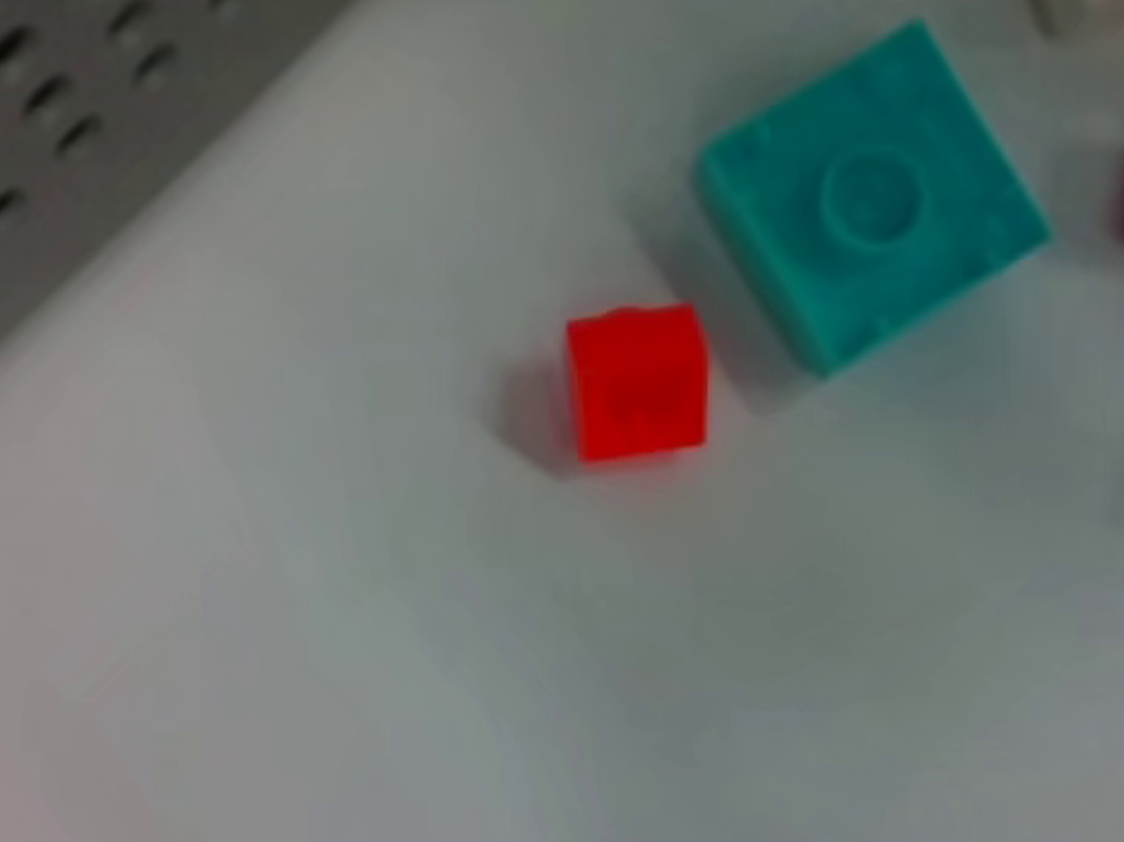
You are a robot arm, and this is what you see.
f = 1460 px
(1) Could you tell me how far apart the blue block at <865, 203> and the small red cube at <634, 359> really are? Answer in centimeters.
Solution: 3.6 centimeters
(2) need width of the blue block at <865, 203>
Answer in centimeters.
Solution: 3.4 centimeters
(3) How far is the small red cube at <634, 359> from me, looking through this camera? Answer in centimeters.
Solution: 17.1 centimeters
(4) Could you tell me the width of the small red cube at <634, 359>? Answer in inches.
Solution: 0.6 inches
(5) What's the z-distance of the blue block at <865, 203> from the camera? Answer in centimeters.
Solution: 17.9 centimeters
